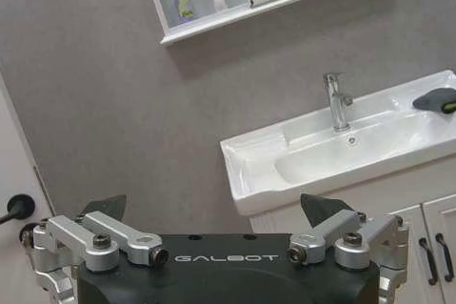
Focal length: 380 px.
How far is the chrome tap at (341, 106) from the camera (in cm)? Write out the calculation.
Actual size ~ 14.1 cm
Opposite edges: (334, 72), (346, 128)
Apparent size = sqrt((346 - 334)**2 + (128 - 72)**2) = 57 px
Distance from the camera = focal length * actual size / apparent size = 380 * 14.1 / 57 = 94.0 cm
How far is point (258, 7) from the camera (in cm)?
82.0
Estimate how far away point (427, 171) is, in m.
0.80
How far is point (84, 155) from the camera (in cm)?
93.9
